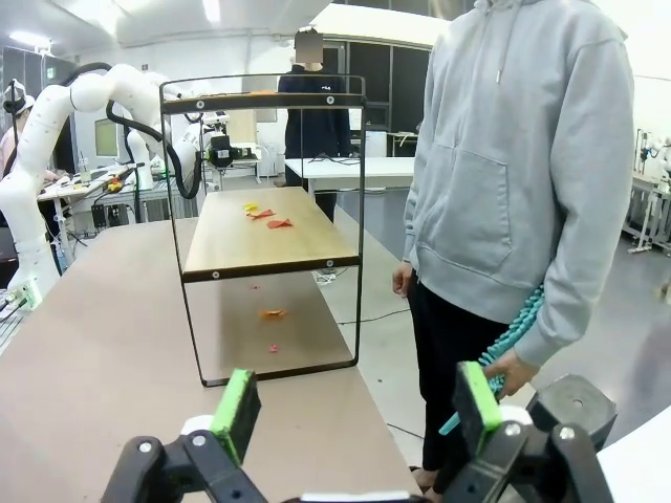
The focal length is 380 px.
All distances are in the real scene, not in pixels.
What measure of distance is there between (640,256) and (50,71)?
872.5cm

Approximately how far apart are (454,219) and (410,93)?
6.393 metres

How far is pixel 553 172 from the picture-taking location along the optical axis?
495mm

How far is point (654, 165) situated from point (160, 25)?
706.8 cm

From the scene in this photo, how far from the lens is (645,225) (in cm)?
304.5

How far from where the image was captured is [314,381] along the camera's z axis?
468 mm

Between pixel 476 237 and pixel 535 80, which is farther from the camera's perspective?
pixel 476 237

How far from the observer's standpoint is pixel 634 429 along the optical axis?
46.07 inches

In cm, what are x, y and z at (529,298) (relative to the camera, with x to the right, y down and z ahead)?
(33.3, 6.6, 58.3)

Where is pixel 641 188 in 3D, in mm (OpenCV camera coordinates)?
(3490, -810, 3234)

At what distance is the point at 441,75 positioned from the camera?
663 mm

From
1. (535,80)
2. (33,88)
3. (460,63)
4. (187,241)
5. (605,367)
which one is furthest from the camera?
(33,88)

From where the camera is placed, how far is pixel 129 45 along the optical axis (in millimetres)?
5035

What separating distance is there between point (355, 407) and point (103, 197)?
2.322 meters

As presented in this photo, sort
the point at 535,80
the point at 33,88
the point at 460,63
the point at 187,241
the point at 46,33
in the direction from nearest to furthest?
1. the point at 535,80
2. the point at 460,63
3. the point at 187,241
4. the point at 46,33
5. the point at 33,88

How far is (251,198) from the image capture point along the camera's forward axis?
27.72 inches

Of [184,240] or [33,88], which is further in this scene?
[33,88]

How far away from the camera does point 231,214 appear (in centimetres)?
60.8

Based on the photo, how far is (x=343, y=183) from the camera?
193.0 centimetres

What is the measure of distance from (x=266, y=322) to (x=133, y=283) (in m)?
0.341

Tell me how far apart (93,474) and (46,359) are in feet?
0.896

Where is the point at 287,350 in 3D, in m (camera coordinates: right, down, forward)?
(-0.066, 0.131, 0.530)

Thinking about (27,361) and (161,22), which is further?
(161,22)
